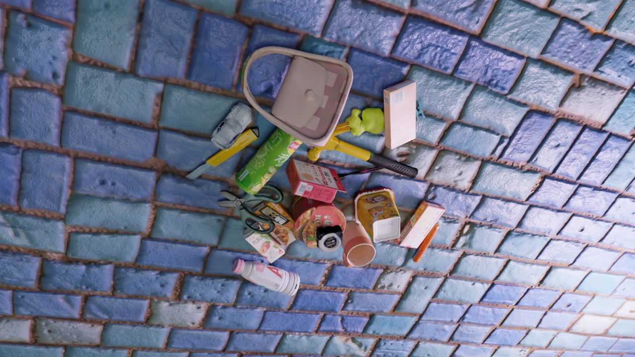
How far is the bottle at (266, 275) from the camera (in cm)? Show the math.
Opposite edges: (232, 265), (299, 286)
True span parallel to the image plane ≈ 20.2 cm
Span in pixels = sqrt((299 - 232)^2 + (286 - 265)^2) = 70 px
Focal length ≈ 460 px
Depth = focal length * true span / span in pixels = 460 * 20.2 / 70 = 132.7 cm
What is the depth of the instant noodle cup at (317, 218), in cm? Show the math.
Opposite edges: (320, 201), (320, 249)
True span parallel to the image plane ≈ 12.7 cm
Span in pixels = 249 - 201 = 48 px
Depth = focal length * true span / span in pixels = 460 * 12.7 / 48 = 121.7 cm
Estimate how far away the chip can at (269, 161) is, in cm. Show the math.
Opposite edges: (289, 134), (241, 189)
True span parallel to the image plane ≈ 17.5 cm
Span in pixels = sqrt((289 - 241)^2 + (189 - 134)^2) = 73 px
Depth = focal length * true span / span in pixels = 460 * 17.5 / 73 = 110.3 cm
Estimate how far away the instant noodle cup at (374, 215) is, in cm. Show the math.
Opposite edges: (377, 188), (377, 242)
True span parallel to the image plane ≈ 14.6 cm
Span in pixels = 242 - 188 = 54 px
Depth = focal length * true span / span in pixels = 460 * 14.6 / 54 = 124.4 cm
